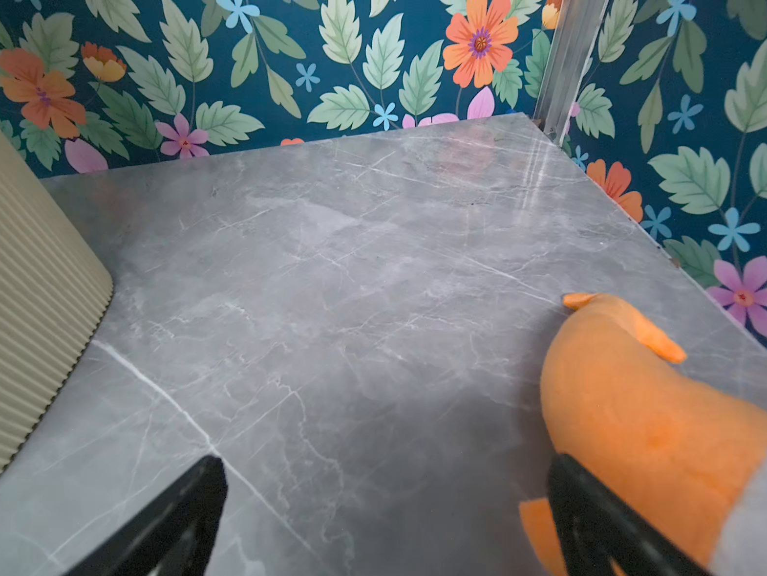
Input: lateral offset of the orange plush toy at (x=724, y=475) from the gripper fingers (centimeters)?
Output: Right: 10.0 centimeters
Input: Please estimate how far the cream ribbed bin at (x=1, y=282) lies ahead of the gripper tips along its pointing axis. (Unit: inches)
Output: 3.7 inches
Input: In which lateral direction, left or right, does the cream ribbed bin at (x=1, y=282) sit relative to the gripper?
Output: Left
